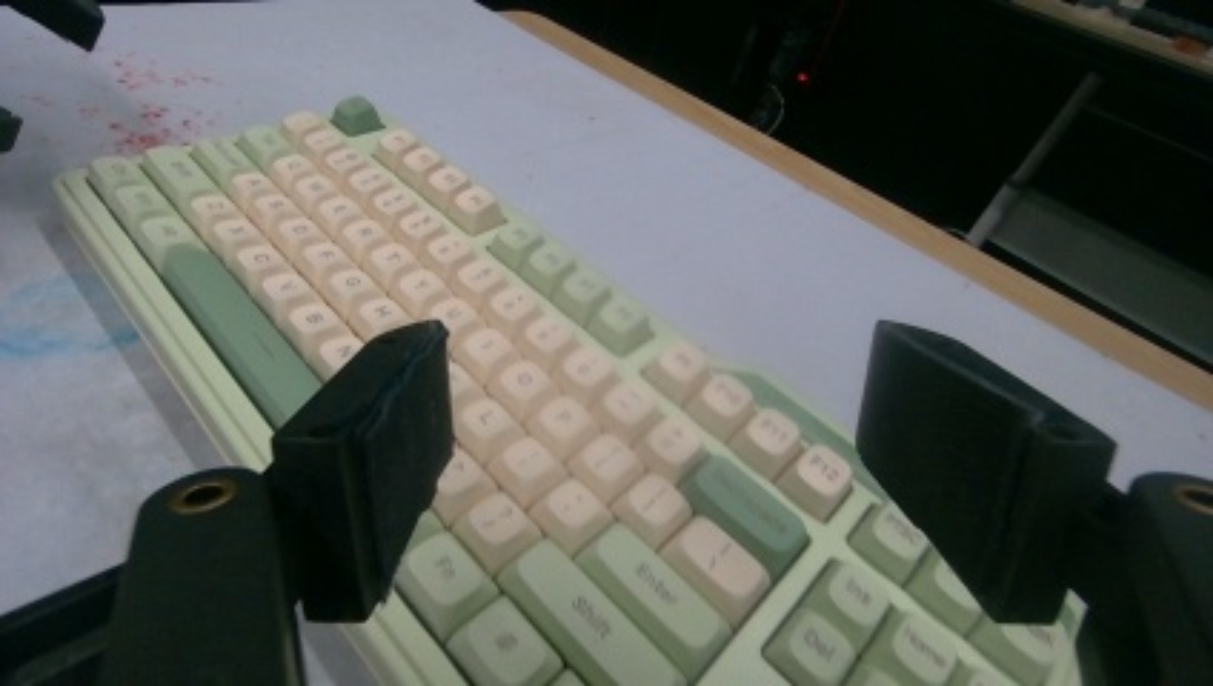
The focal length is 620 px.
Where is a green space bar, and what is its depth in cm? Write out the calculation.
Position in the image: (276, 378)
Opposite edges: (213, 348), (261, 312)
Span in pixels = sqrt((261 - 213)^2 + (348 - 312)^2) = 60 px
True span ≈ 1.8 cm
Depth = focal length * true span / span in pixels = 620 * 1.8 / 60 = 18.6 cm
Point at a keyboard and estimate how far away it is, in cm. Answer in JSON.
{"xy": [662, 541], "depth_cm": 17.2}
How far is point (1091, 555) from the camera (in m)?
0.066
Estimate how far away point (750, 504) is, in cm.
17.8
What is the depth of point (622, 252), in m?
0.324
